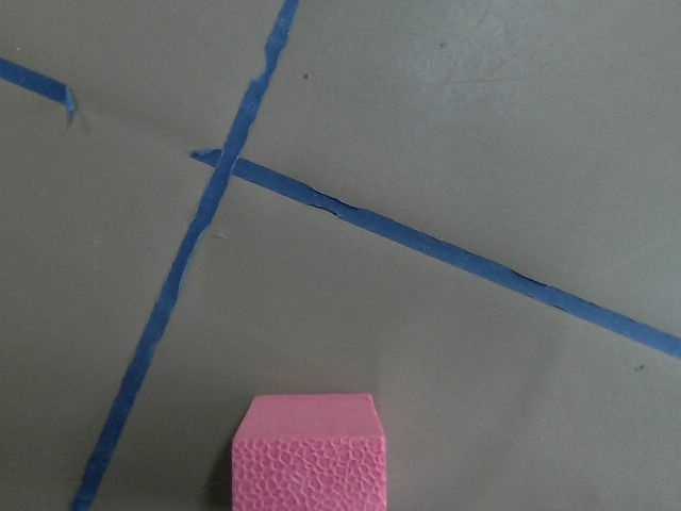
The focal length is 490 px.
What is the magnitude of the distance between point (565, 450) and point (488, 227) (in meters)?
0.127

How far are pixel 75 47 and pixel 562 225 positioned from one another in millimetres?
276

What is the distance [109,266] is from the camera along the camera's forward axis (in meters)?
0.255

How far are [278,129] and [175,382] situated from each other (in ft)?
0.471

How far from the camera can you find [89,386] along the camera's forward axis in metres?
0.253

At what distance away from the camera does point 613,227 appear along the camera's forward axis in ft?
0.877

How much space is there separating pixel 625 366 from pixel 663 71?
164mm

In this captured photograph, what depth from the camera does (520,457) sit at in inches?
10.33

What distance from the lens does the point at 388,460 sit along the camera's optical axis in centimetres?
25.9

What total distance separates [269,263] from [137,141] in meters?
0.094

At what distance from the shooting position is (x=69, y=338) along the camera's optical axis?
0.253 metres

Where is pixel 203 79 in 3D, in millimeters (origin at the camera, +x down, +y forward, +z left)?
(-92, 259, 72)

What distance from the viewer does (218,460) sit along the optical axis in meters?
0.255

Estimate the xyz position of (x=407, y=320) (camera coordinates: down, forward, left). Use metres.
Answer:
(0.036, 0.261, -0.035)

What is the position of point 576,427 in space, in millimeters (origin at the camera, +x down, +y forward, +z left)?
(94, 264, -127)

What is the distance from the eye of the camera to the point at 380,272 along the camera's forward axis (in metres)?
0.261

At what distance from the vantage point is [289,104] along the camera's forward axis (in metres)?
0.261

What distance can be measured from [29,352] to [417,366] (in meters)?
0.202
